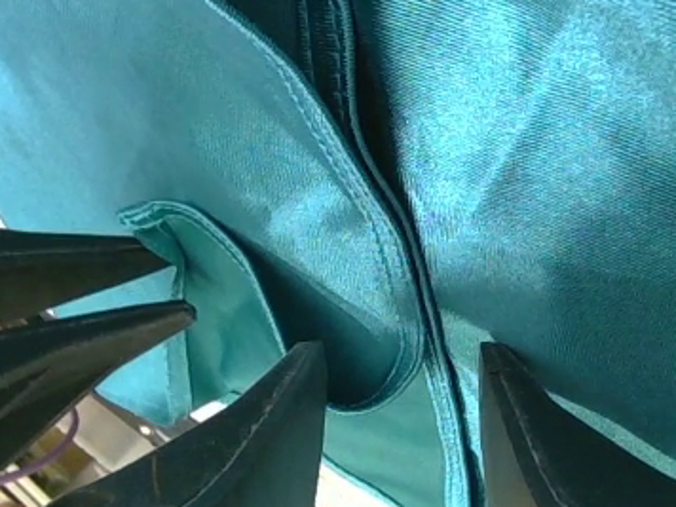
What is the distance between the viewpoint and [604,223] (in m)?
0.100

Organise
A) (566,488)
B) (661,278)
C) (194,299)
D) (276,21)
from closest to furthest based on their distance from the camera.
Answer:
(566,488), (661,278), (276,21), (194,299)

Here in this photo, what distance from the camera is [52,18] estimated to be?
182 mm

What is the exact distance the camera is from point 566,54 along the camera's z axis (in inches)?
3.41

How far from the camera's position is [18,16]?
19.7 cm

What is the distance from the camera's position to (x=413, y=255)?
0.139 metres

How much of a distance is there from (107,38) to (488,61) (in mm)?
103

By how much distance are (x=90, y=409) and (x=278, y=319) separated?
1.666ft

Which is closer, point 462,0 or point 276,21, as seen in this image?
point 462,0

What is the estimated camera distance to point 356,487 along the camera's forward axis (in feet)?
0.890

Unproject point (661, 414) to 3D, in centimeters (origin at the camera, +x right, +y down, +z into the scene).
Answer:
(5.5, 2.7, 12.0)

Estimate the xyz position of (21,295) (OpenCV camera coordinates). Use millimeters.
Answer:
(-89, 12, 224)

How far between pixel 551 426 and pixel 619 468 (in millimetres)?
15

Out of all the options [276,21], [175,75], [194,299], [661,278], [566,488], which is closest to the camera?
[566,488]

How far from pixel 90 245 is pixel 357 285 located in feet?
0.302

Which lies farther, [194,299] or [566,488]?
[194,299]

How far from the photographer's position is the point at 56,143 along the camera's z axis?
9.67 inches

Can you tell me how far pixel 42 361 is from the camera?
0.193 meters

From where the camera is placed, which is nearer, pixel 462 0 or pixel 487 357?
pixel 462 0

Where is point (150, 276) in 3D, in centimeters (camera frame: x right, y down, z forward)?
(-6.0, 0.8, 25.3)

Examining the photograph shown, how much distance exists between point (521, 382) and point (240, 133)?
3.08 inches

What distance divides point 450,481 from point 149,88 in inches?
5.08

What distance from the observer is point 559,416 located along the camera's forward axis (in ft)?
0.327
